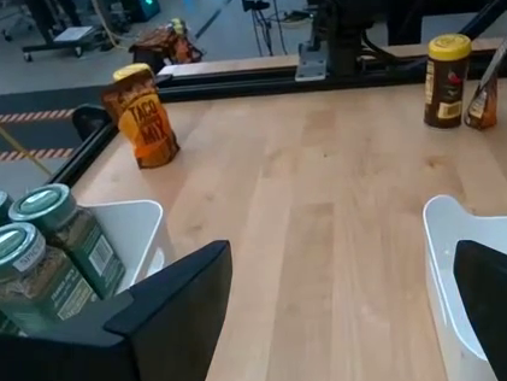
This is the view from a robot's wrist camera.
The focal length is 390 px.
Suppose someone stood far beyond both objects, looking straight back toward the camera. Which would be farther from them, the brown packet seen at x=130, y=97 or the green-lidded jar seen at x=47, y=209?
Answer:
the green-lidded jar
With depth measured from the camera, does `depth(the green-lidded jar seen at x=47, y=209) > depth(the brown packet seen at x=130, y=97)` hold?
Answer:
no
